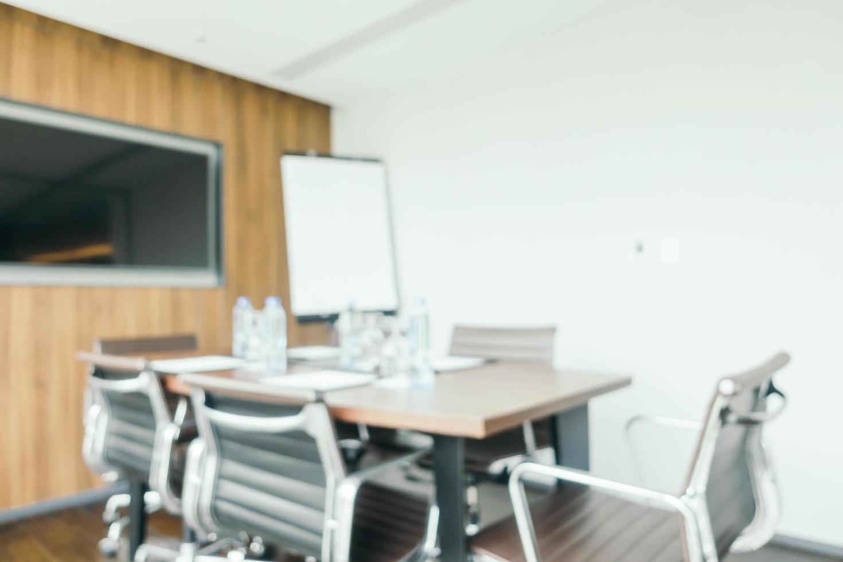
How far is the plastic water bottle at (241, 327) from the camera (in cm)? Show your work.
Edges: (243, 296), (241, 358)
True size ≈ 31.6 cm
Size in the image = sqrt((243 - 241)^2 + (358 - 296)^2) = 62 px
Focal length ≈ 570 px
Depth = focal length * true size / size in the image = 570 * 31.6 / 62 = 290.5 cm
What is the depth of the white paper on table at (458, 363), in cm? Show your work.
Edges: (431, 365), (487, 361)
True size ≈ 24.0 cm
Size in the image = sqrt((487 - 431)^2 + (365 - 361)^2) = 56 px
Depth = focal length * true size / size in the image = 570 * 24.0 / 56 = 244.3 cm
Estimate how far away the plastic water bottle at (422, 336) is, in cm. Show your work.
Edges: (416, 298), (422, 386)
True size ≈ 30.4 cm
Size in the image = sqrt((422 - 416)^2 + (386 - 298)^2) = 88 px
Depth = focal length * true size / size in the image = 570 * 30.4 / 88 = 196.9 cm
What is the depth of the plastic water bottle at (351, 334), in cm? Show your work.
Edges: (350, 302), (350, 368)
True size ≈ 29.0 cm
Size in the image = 368 - 302 = 66 px
Depth = focal length * true size / size in the image = 570 * 29.0 / 66 = 250.5 cm
